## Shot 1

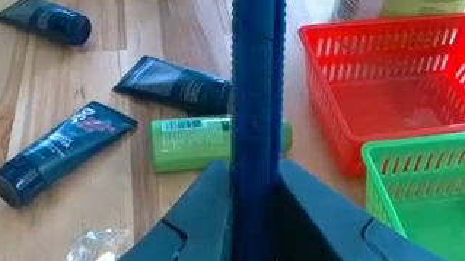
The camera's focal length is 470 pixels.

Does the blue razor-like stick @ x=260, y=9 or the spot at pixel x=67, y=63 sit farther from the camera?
spot at pixel x=67, y=63
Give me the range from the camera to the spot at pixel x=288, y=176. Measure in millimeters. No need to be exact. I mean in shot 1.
95
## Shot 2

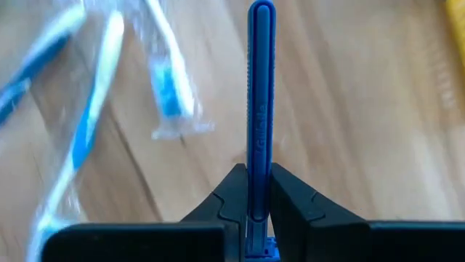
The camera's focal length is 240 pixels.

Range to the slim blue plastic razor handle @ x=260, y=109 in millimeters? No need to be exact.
83
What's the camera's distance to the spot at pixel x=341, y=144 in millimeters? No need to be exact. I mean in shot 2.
153
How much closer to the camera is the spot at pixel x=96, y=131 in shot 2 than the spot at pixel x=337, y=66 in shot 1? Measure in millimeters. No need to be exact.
233
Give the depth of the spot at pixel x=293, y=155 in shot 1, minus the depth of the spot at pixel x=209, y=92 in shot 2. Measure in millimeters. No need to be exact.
195
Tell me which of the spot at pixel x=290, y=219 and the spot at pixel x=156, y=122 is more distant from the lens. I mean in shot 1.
spot at pixel x=156, y=122
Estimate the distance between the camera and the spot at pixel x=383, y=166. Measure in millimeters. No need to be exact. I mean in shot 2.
155
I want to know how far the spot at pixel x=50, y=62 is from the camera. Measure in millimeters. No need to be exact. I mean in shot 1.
392
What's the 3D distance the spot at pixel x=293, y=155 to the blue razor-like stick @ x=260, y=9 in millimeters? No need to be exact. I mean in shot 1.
264
